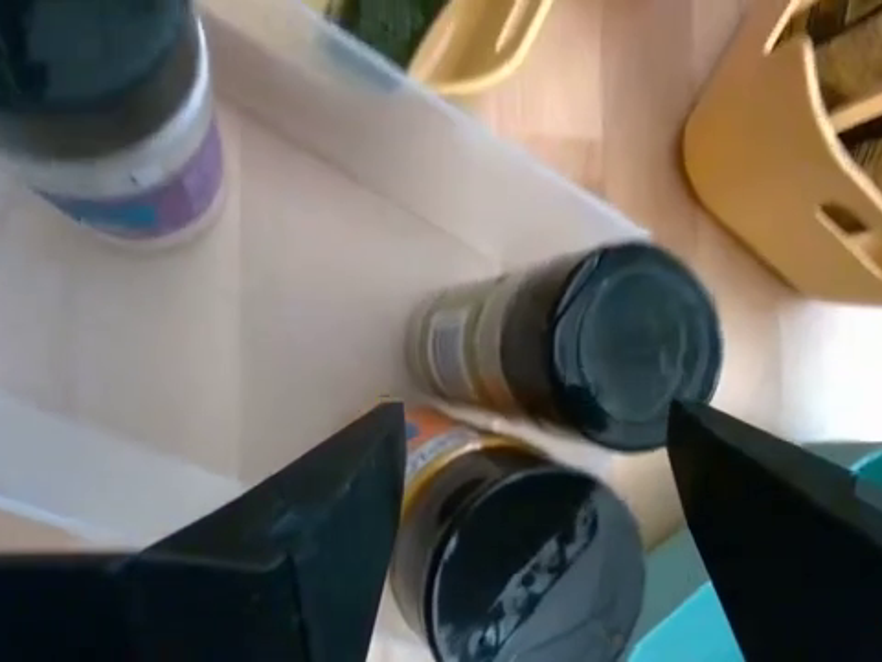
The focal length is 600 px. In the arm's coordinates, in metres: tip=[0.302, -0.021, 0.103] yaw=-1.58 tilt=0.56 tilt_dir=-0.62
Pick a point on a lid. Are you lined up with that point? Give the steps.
Lid: at (537, 569)
Spot straight below the gripper: (478, 423)
Offset right in the picture ≈ 0.001 m
Offset up in the picture ≈ -0.025 m
Picture right, in the arm's axes = (cos(yaw), sin(yaw)) = (cos(-1.58), sin(-1.58)) = (-0.009, -1.000)
Picture up, in the arm's axes = (-sin(yaw), cos(yaw)) = (1.000, -0.009)
Move = offset right × picture right + offset up × picture up = 0.001 × (-0.009, -1.000) + (-0.025) × (1.000, -0.009) = (-0.025, -0.001) m
Target = tip + move = (0.302, -0.021) + (-0.025, -0.001) = (0.277, -0.022) m
Distance to move = √((-0.025)² + (-0.001)²) = 0.025 m
Lined up (within 0.02 m)? 0.025 ≥ 0.02, so no
